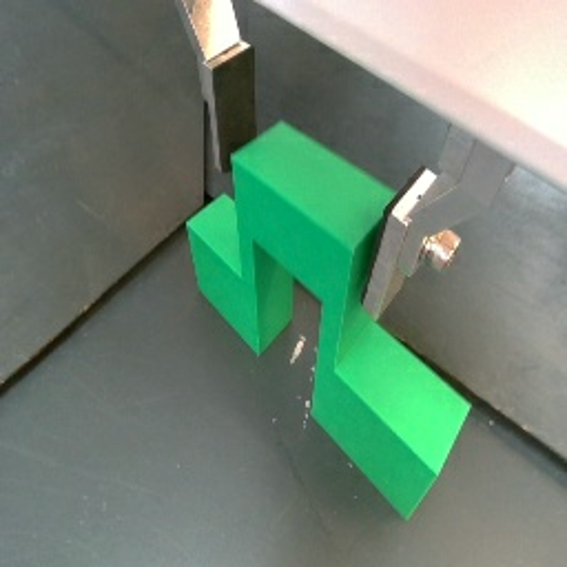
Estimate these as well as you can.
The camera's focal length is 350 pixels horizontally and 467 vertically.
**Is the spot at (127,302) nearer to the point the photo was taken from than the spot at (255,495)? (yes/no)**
no

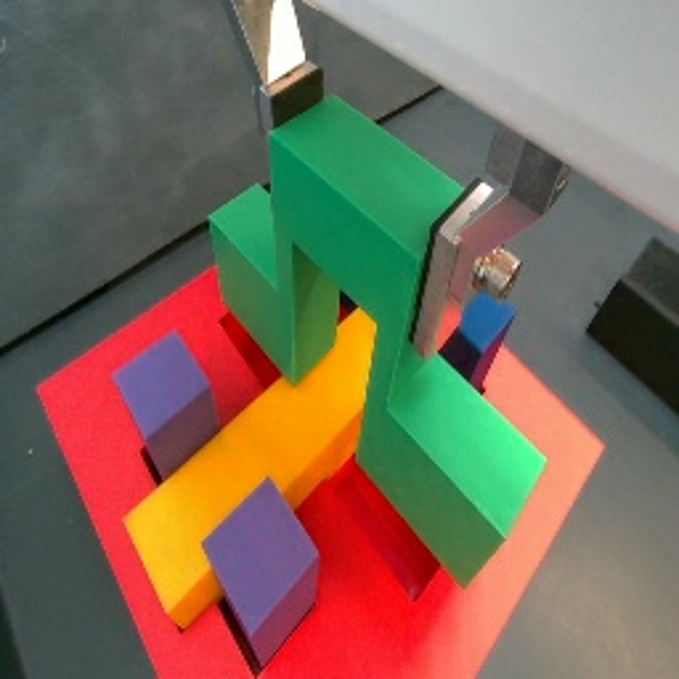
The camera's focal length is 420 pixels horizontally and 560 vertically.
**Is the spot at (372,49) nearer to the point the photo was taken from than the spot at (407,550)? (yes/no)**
no

